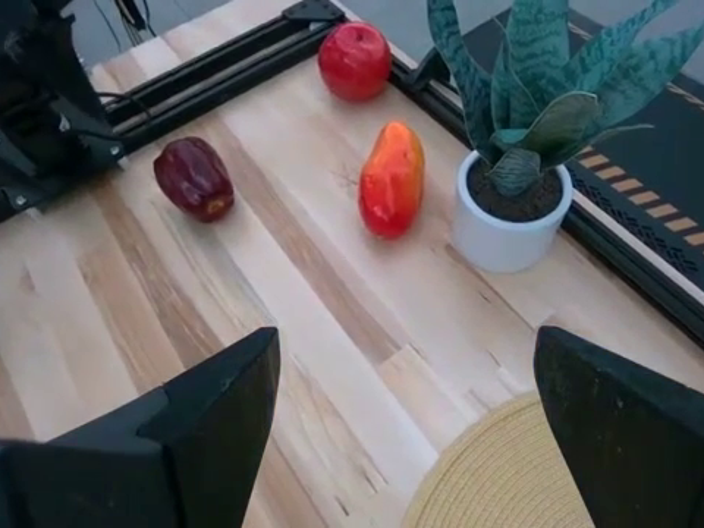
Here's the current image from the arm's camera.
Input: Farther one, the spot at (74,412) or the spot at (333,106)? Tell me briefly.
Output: I think the spot at (333,106).
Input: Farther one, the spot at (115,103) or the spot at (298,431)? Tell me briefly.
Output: I think the spot at (115,103).
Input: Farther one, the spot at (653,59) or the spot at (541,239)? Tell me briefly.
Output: I think the spot at (541,239).
